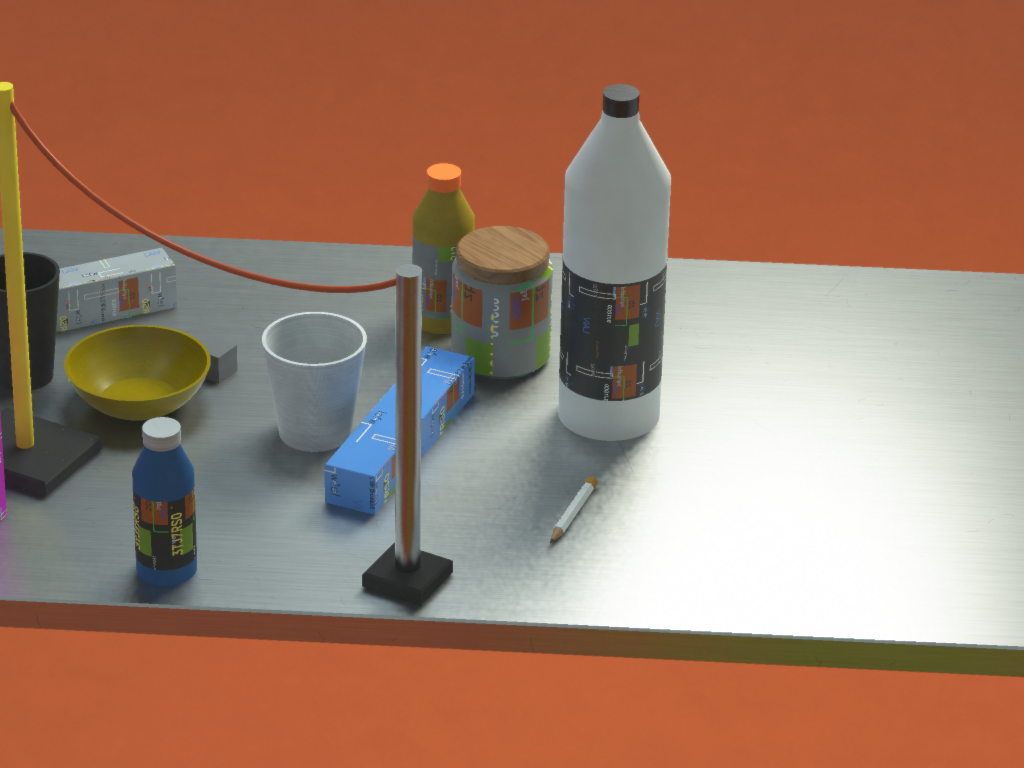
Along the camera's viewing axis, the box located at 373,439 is ten feet out.
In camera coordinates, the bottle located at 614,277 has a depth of ten feet.
